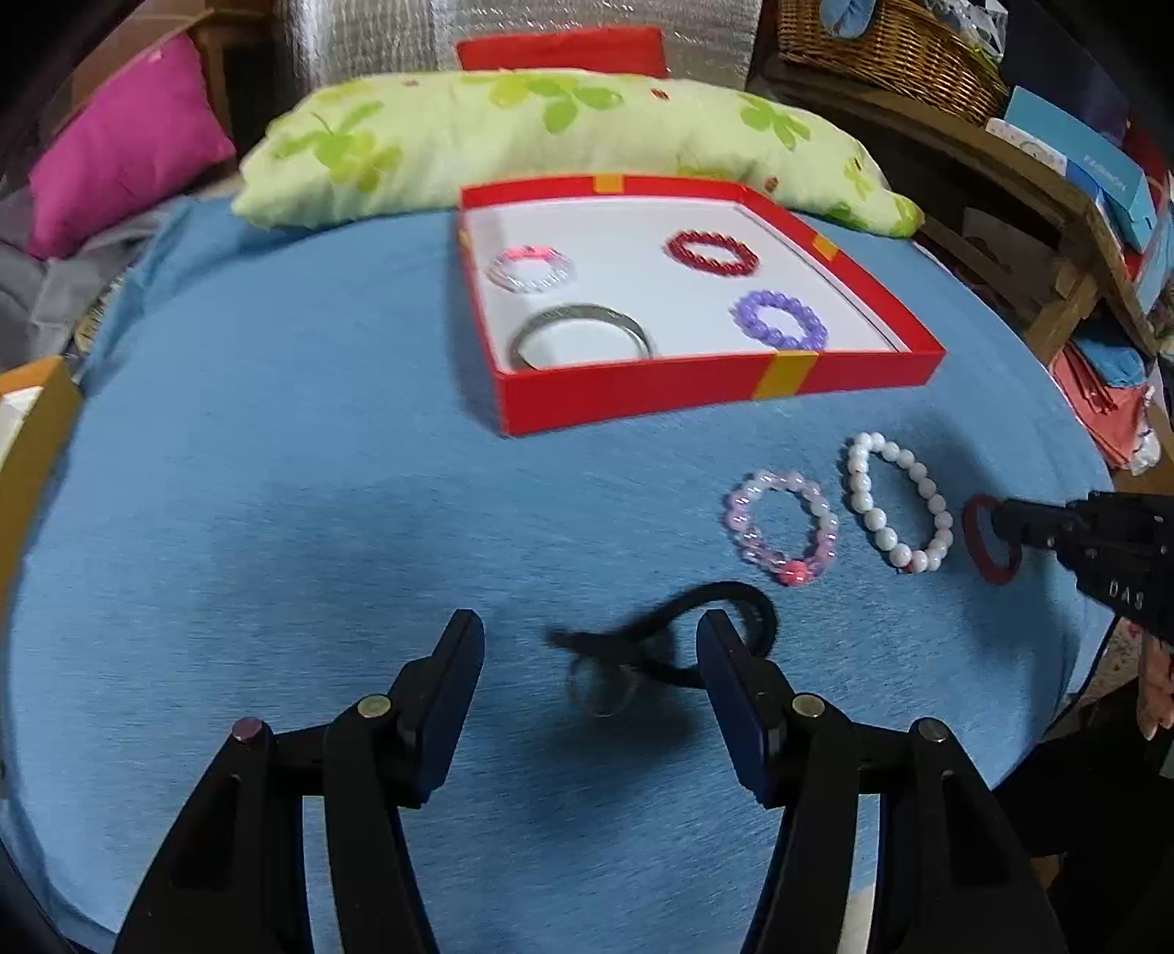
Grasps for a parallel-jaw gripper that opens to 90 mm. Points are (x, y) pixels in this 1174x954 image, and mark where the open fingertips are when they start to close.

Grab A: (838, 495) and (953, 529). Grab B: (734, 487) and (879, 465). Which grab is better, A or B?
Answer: A

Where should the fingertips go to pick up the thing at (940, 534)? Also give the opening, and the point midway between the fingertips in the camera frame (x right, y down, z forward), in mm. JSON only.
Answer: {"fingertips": [[826, 476], [955, 514]], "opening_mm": 81, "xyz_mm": [142, -4, 170]}

